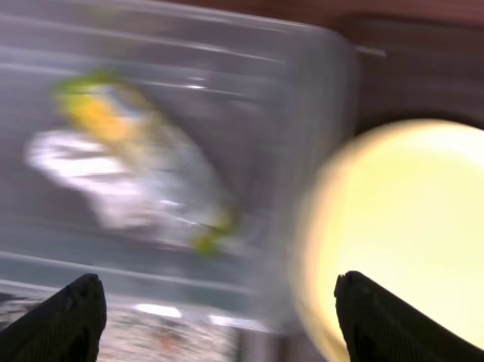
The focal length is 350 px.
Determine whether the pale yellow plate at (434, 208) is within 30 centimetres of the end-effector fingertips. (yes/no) Yes.
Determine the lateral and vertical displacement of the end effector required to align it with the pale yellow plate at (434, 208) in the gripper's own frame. 15.2 centimetres to the right, 6.2 centimetres down.
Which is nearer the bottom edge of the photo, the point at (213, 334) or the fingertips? The point at (213, 334).
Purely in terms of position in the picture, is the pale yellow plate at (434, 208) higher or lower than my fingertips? Higher.
